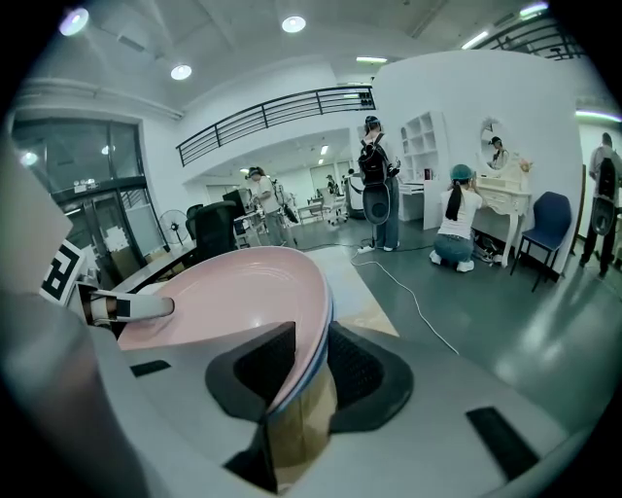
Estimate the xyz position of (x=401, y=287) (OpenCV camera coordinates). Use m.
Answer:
(0.773, 0.314, 1.146)

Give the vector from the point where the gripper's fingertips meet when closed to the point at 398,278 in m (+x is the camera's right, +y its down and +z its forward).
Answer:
(0.813, 0.204, 1.146)

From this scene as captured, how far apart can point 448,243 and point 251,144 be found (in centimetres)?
442.9

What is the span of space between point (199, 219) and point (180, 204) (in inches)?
170.01

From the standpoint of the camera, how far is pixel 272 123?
3083 mm

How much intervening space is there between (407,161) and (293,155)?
377.2 cm

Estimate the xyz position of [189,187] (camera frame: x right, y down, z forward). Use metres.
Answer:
(-3.923, -2.030, 3.639)

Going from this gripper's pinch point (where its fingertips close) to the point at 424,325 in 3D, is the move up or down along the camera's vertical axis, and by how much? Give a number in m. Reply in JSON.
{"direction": "down", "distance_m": 0.438}

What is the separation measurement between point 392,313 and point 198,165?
17.670 ft

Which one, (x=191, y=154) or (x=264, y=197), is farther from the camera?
(x=191, y=154)

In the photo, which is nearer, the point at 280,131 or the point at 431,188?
the point at 431,188

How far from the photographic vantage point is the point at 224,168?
385.9 cm

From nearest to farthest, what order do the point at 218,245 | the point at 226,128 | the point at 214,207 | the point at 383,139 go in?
1. the point at 214,207
2. the point at 218,245
3. the point at 383,139
4. the point at 226,128

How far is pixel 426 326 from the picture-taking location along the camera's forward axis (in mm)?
765

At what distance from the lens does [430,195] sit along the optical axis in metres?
1.826

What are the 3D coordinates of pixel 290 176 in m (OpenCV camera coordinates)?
(-0.841, -2.773, 5.088)

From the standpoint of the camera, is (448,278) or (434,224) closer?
(448,278)

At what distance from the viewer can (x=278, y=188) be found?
2435mm

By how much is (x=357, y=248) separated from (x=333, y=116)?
3.446 meters

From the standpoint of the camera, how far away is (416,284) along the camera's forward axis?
111.9cm

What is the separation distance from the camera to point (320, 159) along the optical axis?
4.698m

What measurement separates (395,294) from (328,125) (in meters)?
3.982

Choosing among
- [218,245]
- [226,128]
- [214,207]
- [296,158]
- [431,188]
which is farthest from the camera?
[296,158]

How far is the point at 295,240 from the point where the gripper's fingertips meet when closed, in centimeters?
268.8

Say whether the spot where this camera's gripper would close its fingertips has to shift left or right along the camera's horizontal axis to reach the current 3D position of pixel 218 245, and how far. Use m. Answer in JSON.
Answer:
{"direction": "left", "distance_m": 0.671}

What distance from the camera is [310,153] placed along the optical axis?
4.575 metres

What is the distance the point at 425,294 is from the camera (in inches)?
39.30
